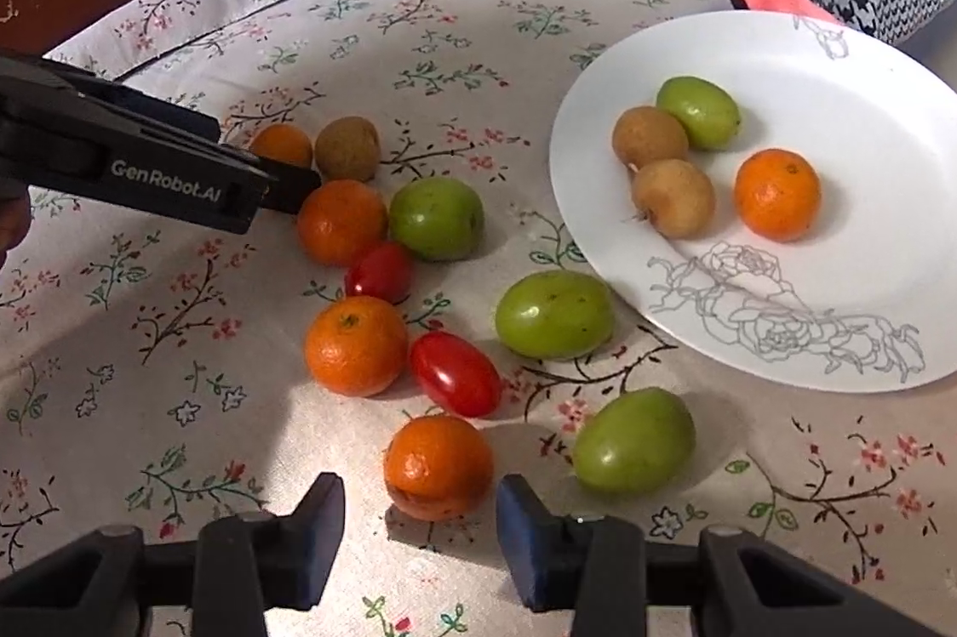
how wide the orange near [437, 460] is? Close to 29 millimeters.
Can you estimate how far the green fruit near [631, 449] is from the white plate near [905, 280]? 130 millimeters
